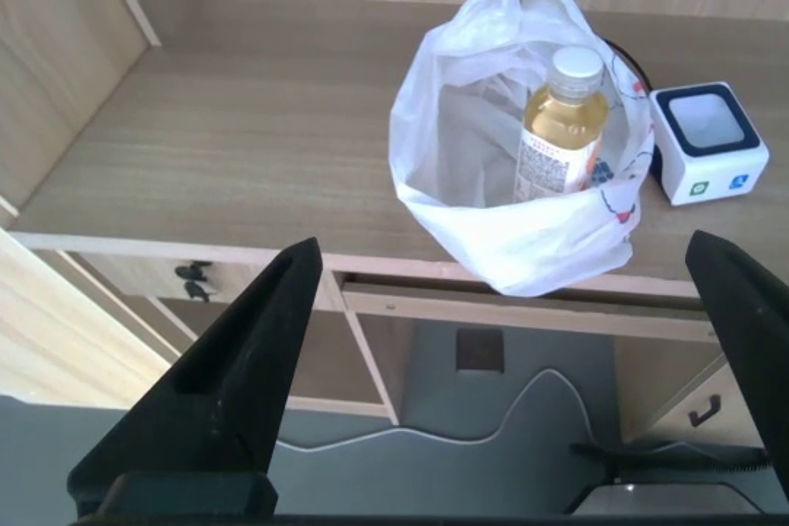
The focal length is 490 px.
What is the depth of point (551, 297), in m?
0.532
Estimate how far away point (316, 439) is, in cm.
100.4
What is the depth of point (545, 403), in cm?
103.6
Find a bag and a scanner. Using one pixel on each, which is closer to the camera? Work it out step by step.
Bag: pixel (500, 240), depth ≈ 35.3 cm
Scanner: pixel (707, 139), depth ≈ 45.1 cm
Compare the depths: 35.3 < 45.1
Closer: bag
